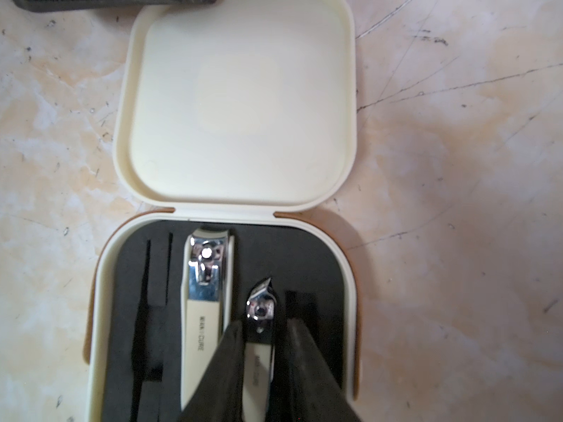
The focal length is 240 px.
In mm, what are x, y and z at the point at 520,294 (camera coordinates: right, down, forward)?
(104, 34, 114)

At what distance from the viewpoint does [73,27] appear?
4.81 inches

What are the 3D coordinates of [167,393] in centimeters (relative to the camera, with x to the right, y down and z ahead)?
(-5.2, 7.7, 10.4)

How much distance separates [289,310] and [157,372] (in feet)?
0.22

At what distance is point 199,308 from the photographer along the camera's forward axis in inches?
4.03

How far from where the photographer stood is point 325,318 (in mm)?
110

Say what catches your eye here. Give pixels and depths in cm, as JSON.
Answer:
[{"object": "open cream case", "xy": [348, 293], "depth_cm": 11.0}, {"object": "large clipper", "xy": [206, 293], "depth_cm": 10.2}, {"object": "black foam insert", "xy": [306, 256], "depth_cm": 10.9}, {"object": "small clipper", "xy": [260, 308], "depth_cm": 10.3}]

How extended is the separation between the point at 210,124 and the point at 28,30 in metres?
0.12

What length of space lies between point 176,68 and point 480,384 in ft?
0.65

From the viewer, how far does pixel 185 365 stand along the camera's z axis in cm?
10.2

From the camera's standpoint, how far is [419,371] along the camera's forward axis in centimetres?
11.2

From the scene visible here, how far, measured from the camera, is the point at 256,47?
0.12 metres

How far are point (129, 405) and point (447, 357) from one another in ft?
0.47

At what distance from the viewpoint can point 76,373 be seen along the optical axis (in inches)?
4.28

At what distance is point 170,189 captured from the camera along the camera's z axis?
0.11 metres
